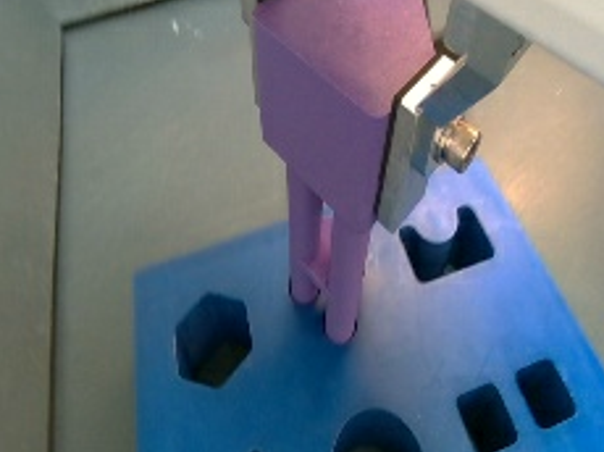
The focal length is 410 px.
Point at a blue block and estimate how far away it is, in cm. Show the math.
Location: (474, 374)
Endpoints: (137, 360), (594, 360)
Apparent size = 594 - 137 = 457 px
Physical size ≈ 23.5 cm
Depth = focal length × physical size / apparent size = 410 × 23.5 / 457 = 21.1 cm
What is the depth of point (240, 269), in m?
0.239
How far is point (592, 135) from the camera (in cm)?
34.7
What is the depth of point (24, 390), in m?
0.245
